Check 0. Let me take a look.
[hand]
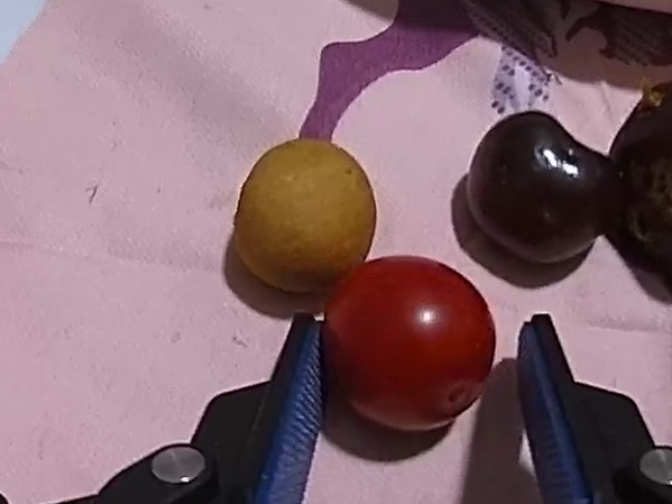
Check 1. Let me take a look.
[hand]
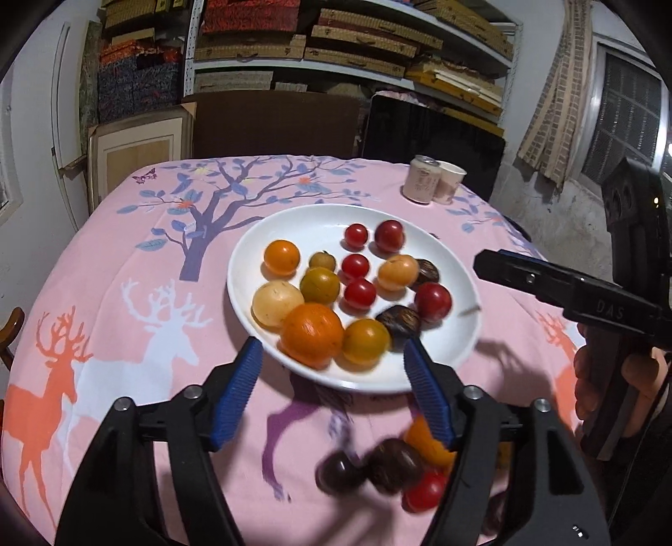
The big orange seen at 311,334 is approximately 45 mm in width.
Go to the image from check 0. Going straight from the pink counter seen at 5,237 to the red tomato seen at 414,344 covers 88 mm.
